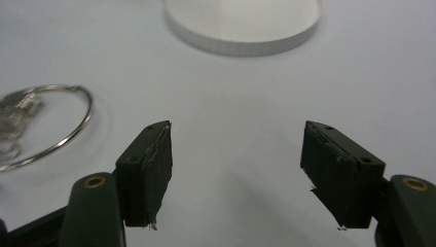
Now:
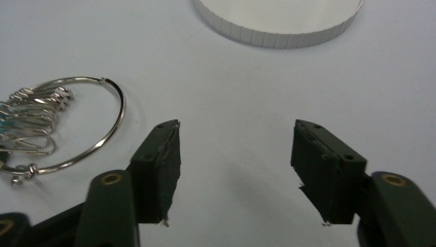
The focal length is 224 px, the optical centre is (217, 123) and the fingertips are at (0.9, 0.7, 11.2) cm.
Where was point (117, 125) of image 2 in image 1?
[81, 127]
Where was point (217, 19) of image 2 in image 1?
[187, 32]
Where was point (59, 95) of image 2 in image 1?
[29, 101]
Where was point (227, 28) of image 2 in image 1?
[197, 40]
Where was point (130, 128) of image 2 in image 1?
[98, 131]
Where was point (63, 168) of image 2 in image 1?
[22, 166]
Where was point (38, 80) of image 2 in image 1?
[10, 90]
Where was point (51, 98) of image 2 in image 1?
[20, 104]
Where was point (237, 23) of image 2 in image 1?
[205, 34]
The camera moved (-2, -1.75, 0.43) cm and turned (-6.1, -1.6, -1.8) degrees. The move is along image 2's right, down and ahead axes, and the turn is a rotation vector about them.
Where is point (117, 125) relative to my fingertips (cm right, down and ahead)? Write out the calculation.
In image 1: (81, 127)
Lens distortion: small
Without the rotation = (81, 127) rotated by (6.1, 1.6, 1.8) degrees = (89, 99)
Shift in x = 89 - 117 = -28 px
Pixels from centre = 89 - 217 = -128 px
Depth = (focal length * move right - pixels from centre * move ahead) / shift = (224 * (-2) - (-128) * 0.43) / (-28) = (-448 - (-55.04)) / (-28) = -392.96 / (-28) = 14.0 cm
Right of the camera = (x - centre x) * depth / focal length = (117 - 217) * 14.0 / 224 = -6.2 cm
Down from the camera = (y - centre y) * depth / focal length = (125 - 123) * 14.0 / 224 = 0.1 cm
Offset = (right, down, depth) - fingertips = (-6.2, 0.1, 14.0) - (0.9, 0.7, 11.2) = (-7.1, -0.6, 2.8) cm
Would closing now pinch that exact spot? no
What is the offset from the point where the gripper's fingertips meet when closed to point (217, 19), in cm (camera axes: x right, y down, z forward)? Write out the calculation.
In image 1: (187, 32)
Lens distortion: small
Without the rotation = (187, 32) rotated by (6.1, 1.6, 1.8) degrees = (195, 2)
Shift in x = 195 - 217 = -22 px
Pixels from centre = 195 - 217 = -22 px
Depth = (focal length * move right - pixels from centre * move ahead) / shift = (224 * (-2) - (-22) * 0.43) / (-22) = (-448 - (-9.46)) / (-22) = -438.54 / (-22) = 19.9 cm
Right of the camera = (x - centre x) * depth / focal length = (217 - 217) * 19.9 / 224 = 0.0 cm
Down from the camera = (y - centre y) * depth / focal length = (19 - 123) * 19.9 / 224 = -9.2 cm
Offset = (right, down, depth) - fingertips = (0.0, -9.2, 19.9) - (0.9, 0.7, 11.2) = (-0.9, -9.9, 8.7) cm
Would closing now pinch that exact spot? no
